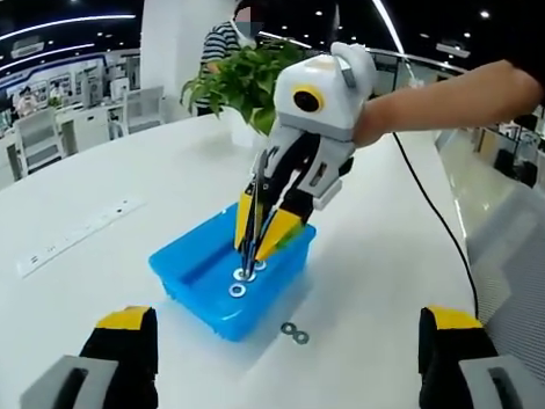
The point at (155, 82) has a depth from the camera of 280.3 cm.
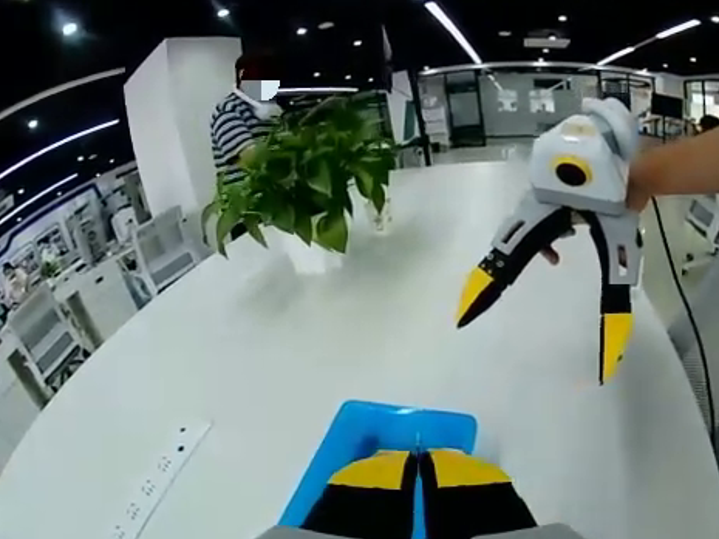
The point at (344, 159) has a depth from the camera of 55.8 cm.
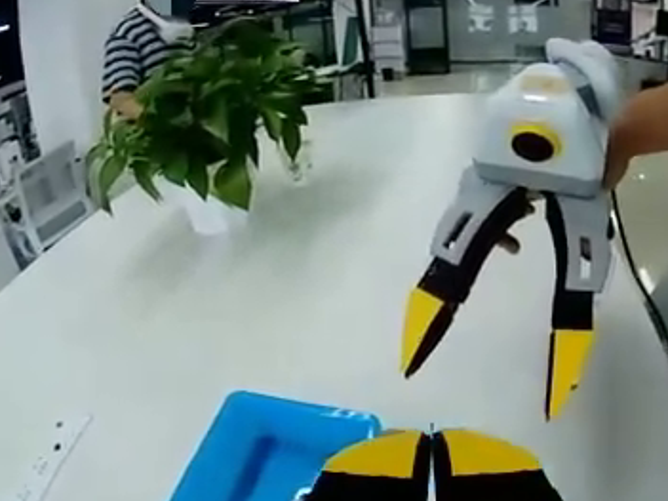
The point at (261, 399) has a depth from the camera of 28.5 cm.
